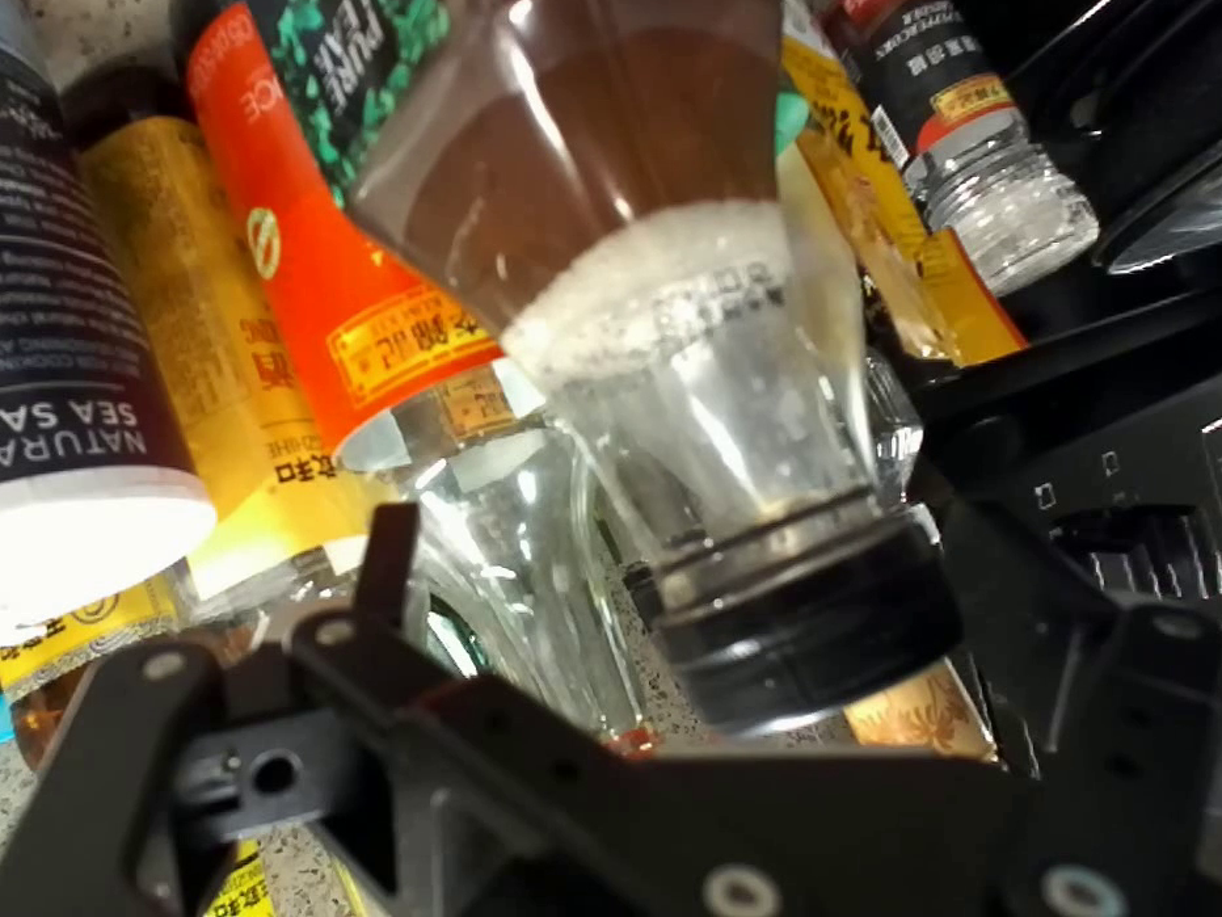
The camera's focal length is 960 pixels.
Q1. Need depth of the black lid seen at (780, 656) from the camera.
a. 0.121 m
b. 0.071 m
A1. a

Q2. Width of the black lid seen at (780, 656) please.
A2. 0.017 m

Q3. What's the end-to-end length of the black lid seen at (780, 656)?
a. 0.038 m
b. 0.082 m
A3. a

